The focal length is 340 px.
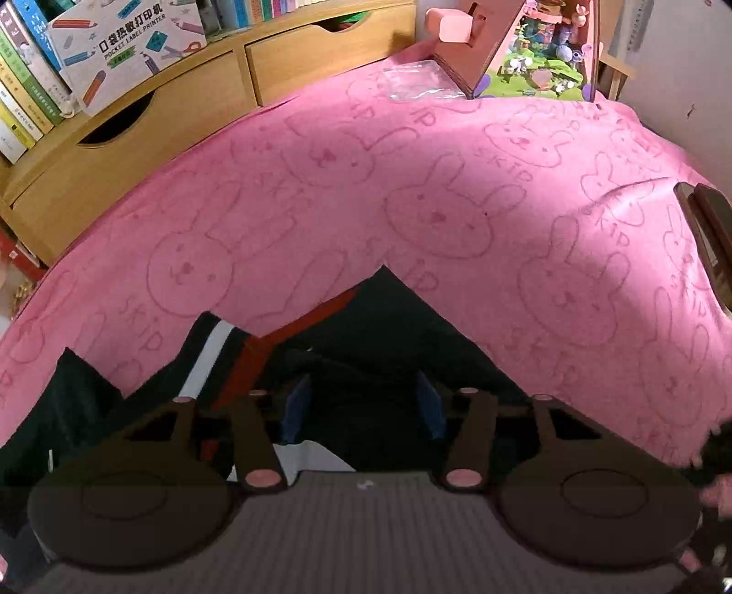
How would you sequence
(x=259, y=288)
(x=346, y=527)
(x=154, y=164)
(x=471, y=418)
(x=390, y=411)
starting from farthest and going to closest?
(x=154, y=164) > (x=259, y=288) > (x=390, y=411) > (x=471, y=418) > (x=346, y=527)

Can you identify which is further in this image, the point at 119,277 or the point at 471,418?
the point at 119,277

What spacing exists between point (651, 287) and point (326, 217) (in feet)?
0.800

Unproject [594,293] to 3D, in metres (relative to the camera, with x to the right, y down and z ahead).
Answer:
(0.148, -0.006, 0.189)

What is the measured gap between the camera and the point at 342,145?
25.9cm

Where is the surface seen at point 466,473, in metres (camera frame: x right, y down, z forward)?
(0.021, 0.035, 0.062)

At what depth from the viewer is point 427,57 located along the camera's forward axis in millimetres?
332

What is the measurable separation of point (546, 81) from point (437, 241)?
26.7cm

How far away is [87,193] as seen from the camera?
213 millimetres

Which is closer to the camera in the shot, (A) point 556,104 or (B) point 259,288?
(B) point 259,288

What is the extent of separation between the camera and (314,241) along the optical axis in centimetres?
21.4

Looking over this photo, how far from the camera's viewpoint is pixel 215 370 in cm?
14.6

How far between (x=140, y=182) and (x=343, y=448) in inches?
11.22

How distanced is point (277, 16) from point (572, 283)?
34.7 centimetres

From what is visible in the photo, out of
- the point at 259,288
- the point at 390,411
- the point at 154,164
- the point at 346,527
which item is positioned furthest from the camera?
the point at 154,164

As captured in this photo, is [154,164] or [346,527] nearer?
[346,527]

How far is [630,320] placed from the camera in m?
0.179

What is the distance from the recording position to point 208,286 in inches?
8.03

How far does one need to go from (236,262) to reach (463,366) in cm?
15.1

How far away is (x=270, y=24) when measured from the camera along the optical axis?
233 mm

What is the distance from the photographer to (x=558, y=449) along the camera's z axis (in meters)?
0.064

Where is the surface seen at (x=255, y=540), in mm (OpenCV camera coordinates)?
(-17, 38, 44)

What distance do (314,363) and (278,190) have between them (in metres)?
0.146
